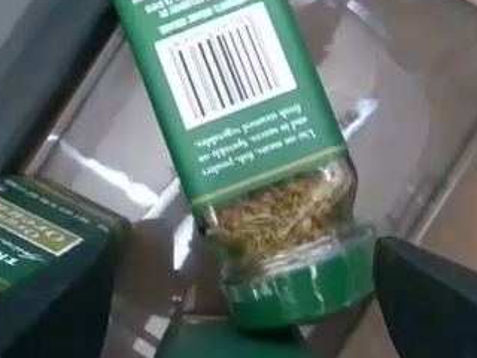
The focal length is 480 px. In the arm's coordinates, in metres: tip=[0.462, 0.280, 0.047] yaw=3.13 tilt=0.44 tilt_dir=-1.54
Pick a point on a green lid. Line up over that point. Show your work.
Green lid: at (289, 297)
Where the gripper would land: (238, 262)
Offset right in the picture ~ 0.013 m
Offset up in the picture ~ -0.009 m
Picture right, in the arm's axes = (cos(yaw), sin(yaw)) = (cos(3.13), sin(3.13)) = (-1.000, 0.012)
Picture up, in the arm's axes = (-sin(yaw), cos(yaw)) = (-0.012, -1.000)
Move = offset right * picture right + offset up * picture up = 0.013 * (-1.000, 0.012) + (-0.009) * (-0.012, -1.000) = (-0.013, 0.009) m
Target = tip + move = (0.462, 0.280) + (-0.013, 0.009) = (0.449, 0.289) m
Distance to move = sqrt((-0.013)**2 + 0.009**2) = 0.016 m
Already lined up (within 0.02 m)? 0.016 < 0.02, so yes
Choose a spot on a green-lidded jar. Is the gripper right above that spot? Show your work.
Green-lidded jar: at (263, 163)
Where the gripper would land: (238, 262)
Offset right in the picture ~ 0.007 m
Offset up in the picture ~ 0.023 m
Picture right, in the arm's axes = (cos(yaw), sin(yaw)) = (cos(3.13), sin(3.13)) = (-1.000, 0.012)
Picture up, in the arm's axes = (-sin(yaw), cos(yaw)) = (-0.012, -1.000)
Move = offset right * picture right + offset up * picture up = 0.007 * (-1.000, 0.012) + 0.023 * (-0.012, -1.000) = (-0.007, -0.023) m
Target = tip + move = (0.462, 0.280) + (-0.007, -0.023) = (0.455, 0.257) m
Distance to move = sqrt((-0.007)**2 + (-0.023)**2) = 0.024 m
Lined up (within 0.02 m)? 0.024 >= 0.02, so no
